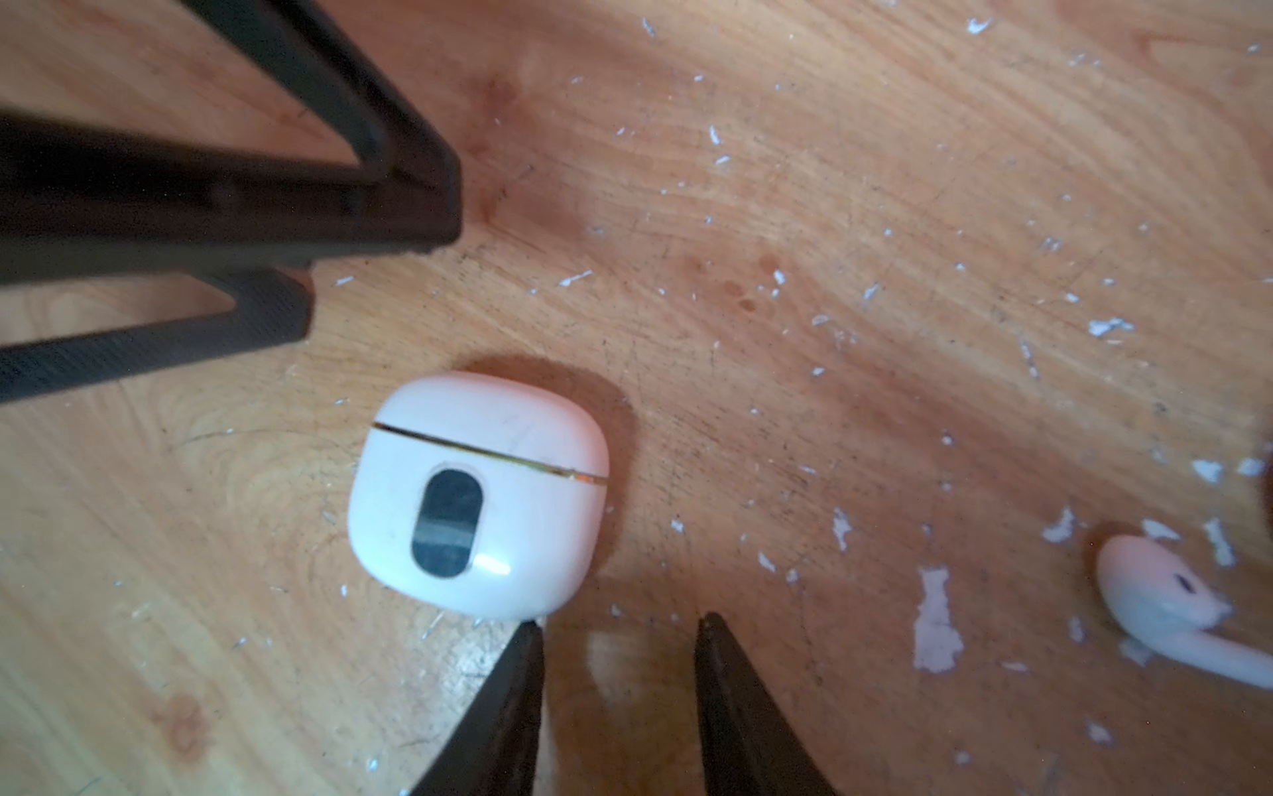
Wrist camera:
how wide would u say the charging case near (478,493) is About 5.2 centimetres.
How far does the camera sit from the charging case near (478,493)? About 8.9 centimetres.
